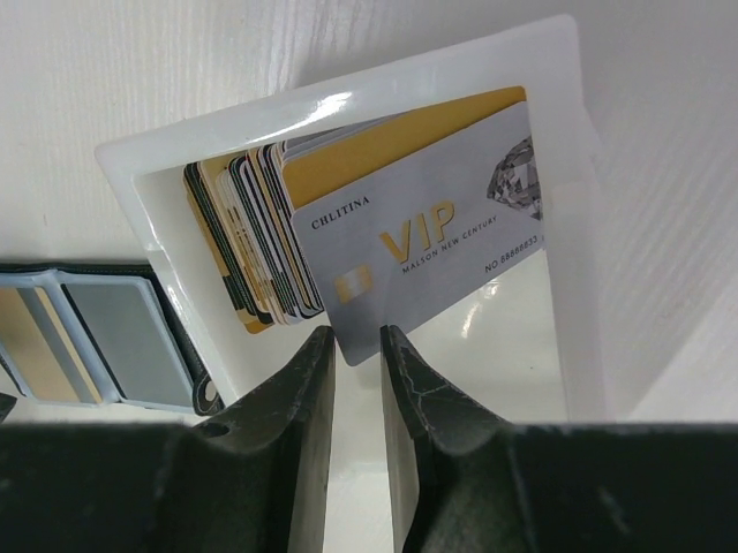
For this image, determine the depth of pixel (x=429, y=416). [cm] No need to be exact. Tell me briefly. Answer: Relative to the camera, pixel (x=429, y=416) sits at a depth of 8 cm.
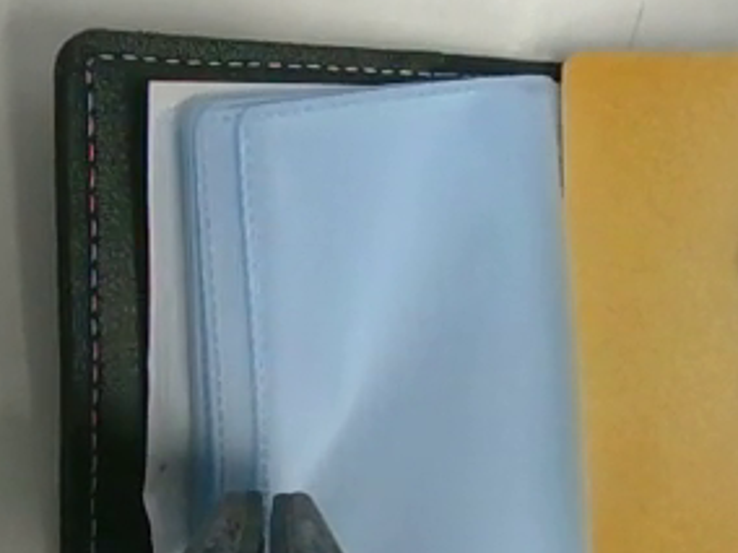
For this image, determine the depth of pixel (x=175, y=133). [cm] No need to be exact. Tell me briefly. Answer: Relative to the camera, pixel (x=175, y=133) sits at a depth of 14 cm.
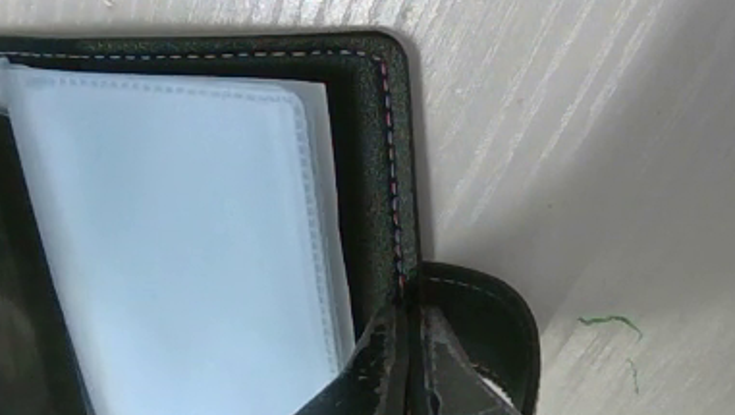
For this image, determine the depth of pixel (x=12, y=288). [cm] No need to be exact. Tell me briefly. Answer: Relative to the camera, pixel (x=12, y=288) sits at a depth of 17 cm.
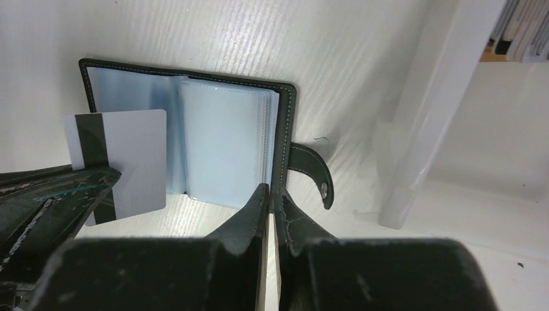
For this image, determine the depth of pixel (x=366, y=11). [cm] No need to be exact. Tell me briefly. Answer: Relative to the camera, pixel (x=366, y=11) sits at a depth of 15 cm.
